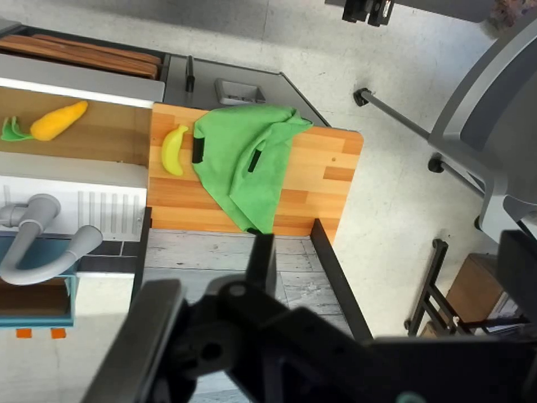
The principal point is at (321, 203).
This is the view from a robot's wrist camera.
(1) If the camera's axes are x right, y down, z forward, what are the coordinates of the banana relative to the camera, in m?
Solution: -0.251, -0.087, 0.706
